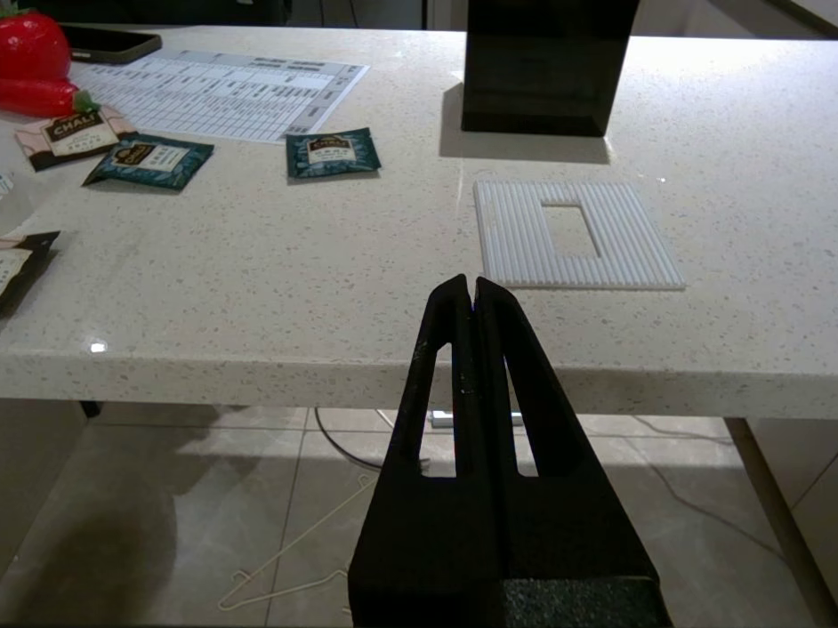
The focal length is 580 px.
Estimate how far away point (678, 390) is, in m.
0.326
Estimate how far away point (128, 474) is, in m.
1.249
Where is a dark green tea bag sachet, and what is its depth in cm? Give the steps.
Pixel: (324, 154)
Opposite edges: (287, 157), (374, 149)
Span in the image = sqrt((374 - 287)**2 + (157 - 149)**2) = 87 px
Physical span ~ 7.3 cm
Depth = focal length * physical span / span in the image = 580 * 7.3 / 87 = 48.7 cm
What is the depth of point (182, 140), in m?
0.496
